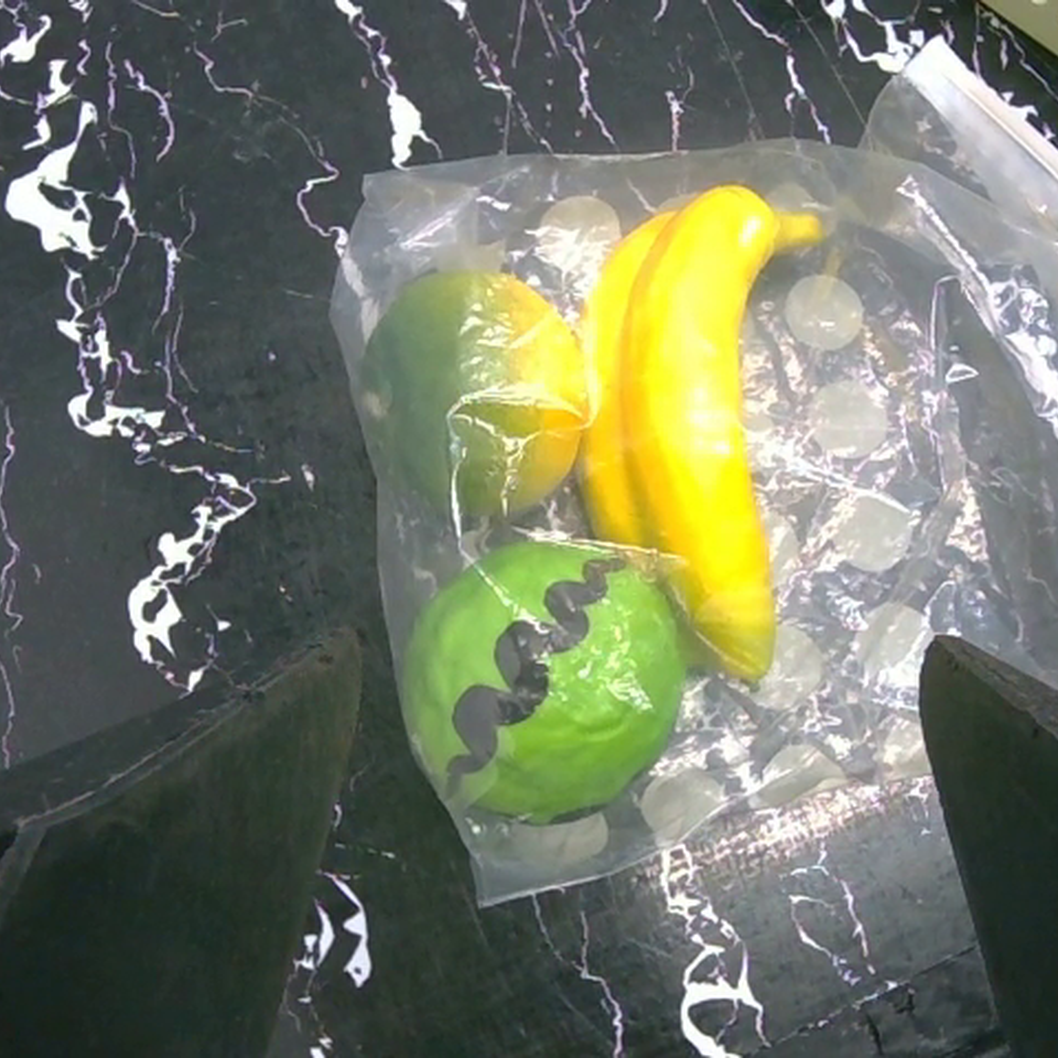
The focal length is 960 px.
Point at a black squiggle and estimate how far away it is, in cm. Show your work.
Position in the image: (490, 706)
Edge pixels: (448, 773), (594, 561)
Apparent span = √((594 − 448)² + (773 − 561)²) = 257 px
Actual span ≈ 6.8 cm
Distance = focal length × actual span ÷ apparent span = 960 × 6.8 ÷ 257 = 25.4 cm
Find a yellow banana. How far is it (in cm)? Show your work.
Position in the image: (724, 236)
Edge pixels: (682, 607), (732, 185)
Apparent span = √((732 − 682)² + (607 − 185)²) = 425 px
Actual span ≈ 13.2 cm
Distance = focal length × actual span ÷ apparent span = 960 × 13.2 ÷ 425 = 29.8 cm
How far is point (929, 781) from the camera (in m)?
0.328
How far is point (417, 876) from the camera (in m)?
0.308
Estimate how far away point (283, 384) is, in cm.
32.8
